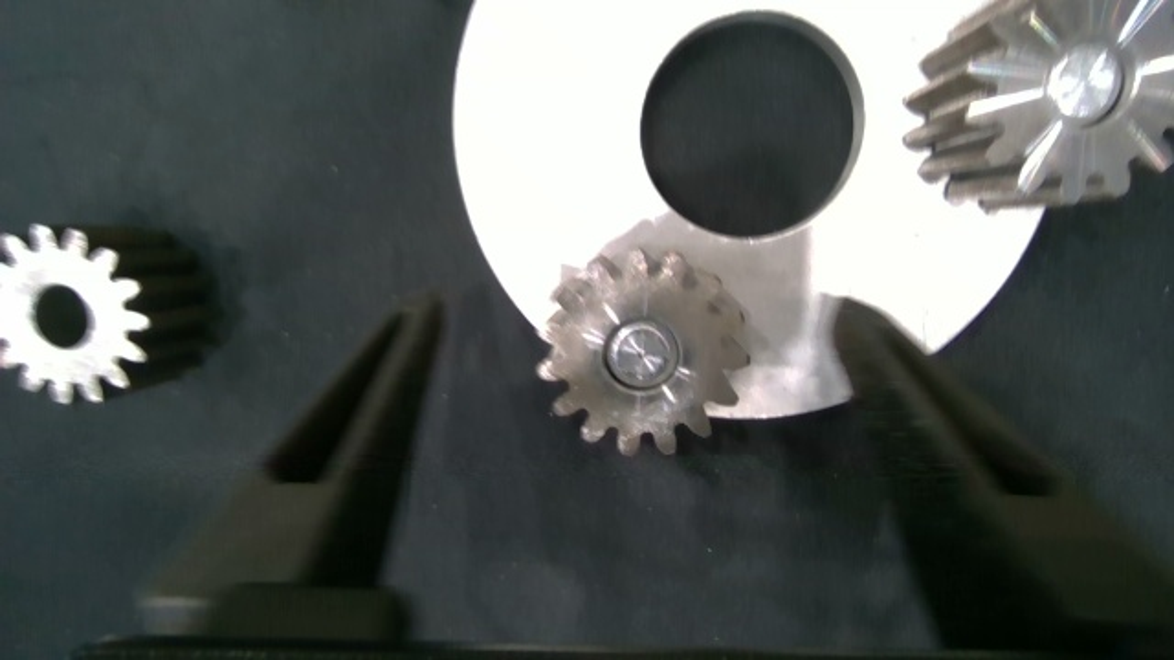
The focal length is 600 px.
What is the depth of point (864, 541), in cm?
15.8
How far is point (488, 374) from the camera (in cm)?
15.7
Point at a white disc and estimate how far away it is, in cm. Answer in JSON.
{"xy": [919, 255], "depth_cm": 13.5}
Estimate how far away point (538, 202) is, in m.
0.141
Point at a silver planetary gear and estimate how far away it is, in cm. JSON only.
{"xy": [642, 332], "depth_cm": 11.5}
